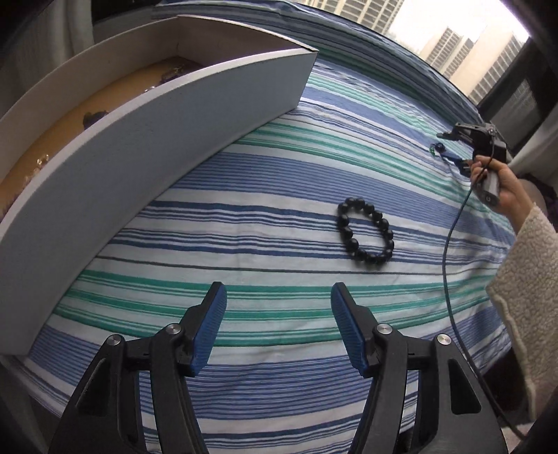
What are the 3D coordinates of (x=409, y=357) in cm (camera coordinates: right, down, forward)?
(5.1, 4.9, 6.1)

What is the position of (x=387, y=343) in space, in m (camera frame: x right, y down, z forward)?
(0.042, 0.043, 0.066)

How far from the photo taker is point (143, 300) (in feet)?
0.46

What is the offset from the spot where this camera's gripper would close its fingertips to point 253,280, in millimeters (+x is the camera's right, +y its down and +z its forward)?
(-19, 5, 41)

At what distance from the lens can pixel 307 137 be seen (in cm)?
26.0

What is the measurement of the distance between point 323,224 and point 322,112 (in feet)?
0.65

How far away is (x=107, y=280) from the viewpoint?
137mm

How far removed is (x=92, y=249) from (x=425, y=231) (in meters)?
0.38

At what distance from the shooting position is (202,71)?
0.12 meters

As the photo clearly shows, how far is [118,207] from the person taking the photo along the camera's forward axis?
14.0 centimetres

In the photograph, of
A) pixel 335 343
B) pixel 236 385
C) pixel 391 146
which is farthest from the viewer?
pixel 391 146

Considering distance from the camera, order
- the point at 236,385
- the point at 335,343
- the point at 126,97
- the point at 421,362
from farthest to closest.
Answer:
the point at 126,97 → the point at 335,343 → the point at 236,385 → the point at 421,362

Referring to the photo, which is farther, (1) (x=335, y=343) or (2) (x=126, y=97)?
(2) (x=126, y=97)

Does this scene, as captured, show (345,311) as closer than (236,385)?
Yes

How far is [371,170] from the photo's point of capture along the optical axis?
266 millimetres

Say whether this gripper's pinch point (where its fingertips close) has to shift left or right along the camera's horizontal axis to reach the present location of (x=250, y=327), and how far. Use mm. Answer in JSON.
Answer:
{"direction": "left", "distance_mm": 21}

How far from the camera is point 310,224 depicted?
207 mm

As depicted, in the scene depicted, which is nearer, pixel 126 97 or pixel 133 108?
pixel 133 108

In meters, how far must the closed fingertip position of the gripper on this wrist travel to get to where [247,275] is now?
0.05

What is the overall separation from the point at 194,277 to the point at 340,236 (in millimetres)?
141

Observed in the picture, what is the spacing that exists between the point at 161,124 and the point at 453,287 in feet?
1.25

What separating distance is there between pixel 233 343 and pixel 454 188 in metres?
0.47

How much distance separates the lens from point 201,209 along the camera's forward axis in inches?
7.31

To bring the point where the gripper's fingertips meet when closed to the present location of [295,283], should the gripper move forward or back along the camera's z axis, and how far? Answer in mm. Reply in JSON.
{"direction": "forward", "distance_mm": 49}

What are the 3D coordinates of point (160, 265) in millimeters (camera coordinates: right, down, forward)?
(-96, 28, 157)

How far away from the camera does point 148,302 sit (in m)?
0.14

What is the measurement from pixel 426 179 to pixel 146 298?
0.42m
